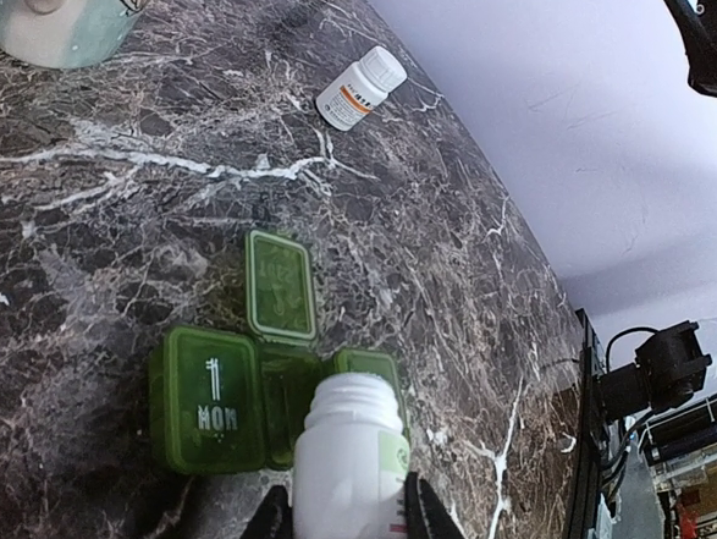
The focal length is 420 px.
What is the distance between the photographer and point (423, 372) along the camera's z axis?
0.220 m

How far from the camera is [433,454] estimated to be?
0.195 m

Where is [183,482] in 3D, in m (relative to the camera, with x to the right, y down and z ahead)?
(-0.051, 0.063, 0.106)

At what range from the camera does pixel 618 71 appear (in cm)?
50.3

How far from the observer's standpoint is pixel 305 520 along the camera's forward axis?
0.247ft

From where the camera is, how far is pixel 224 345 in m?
0.113

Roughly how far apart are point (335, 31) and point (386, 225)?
25.0 cm

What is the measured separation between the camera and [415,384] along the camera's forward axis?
0.690ft

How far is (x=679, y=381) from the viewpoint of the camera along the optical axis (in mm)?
357

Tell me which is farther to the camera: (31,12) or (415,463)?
(415,463)

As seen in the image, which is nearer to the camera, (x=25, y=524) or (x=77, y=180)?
(x=25, y=524)

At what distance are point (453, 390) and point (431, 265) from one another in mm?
89

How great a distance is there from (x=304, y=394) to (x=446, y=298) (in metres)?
0.162

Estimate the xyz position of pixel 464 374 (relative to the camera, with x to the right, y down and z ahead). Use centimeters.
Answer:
(6.7, 6.5, 25.2)

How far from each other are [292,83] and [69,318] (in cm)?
21.8

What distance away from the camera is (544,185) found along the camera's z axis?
2.024 feet

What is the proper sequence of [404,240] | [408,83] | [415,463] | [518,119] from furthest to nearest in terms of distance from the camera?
1. [518,119]
2. [408,83]
3. [404,240]
4. [415,463]
